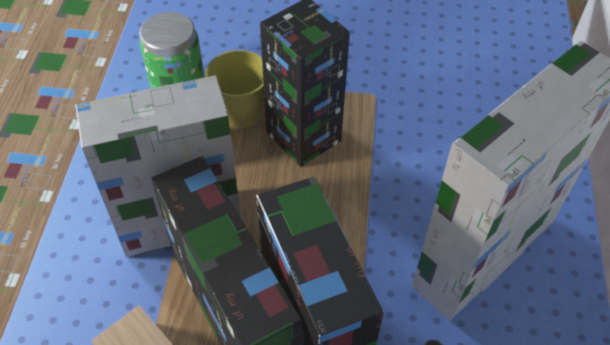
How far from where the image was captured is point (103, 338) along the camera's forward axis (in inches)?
30.15

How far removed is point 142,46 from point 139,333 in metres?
0.377

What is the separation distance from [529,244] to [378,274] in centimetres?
19.3

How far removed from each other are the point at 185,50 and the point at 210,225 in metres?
0.309

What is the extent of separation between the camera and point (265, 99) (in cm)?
93.2

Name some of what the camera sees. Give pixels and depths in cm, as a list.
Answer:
- jar [170, 49]: 90.8 cm
- cup [237, 80]: 100.7 cm

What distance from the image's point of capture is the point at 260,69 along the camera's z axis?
3.198 feet

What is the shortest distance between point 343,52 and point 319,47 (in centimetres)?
4.6

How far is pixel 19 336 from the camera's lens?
0.815 m

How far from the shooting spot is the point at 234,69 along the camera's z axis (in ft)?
3.254

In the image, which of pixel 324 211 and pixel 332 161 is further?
pixel 332 161

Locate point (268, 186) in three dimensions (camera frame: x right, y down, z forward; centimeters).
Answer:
(-4.8, 1.9, 93.8)

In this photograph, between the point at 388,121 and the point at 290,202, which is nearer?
the point at 290,202

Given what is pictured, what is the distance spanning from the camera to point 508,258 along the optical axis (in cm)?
83.5

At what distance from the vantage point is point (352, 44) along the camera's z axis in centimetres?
109.6

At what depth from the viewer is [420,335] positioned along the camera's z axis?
81.9 cm

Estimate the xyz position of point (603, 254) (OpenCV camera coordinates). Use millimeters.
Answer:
(452, 125, 1078)

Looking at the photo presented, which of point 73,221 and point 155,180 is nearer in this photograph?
point 155,180
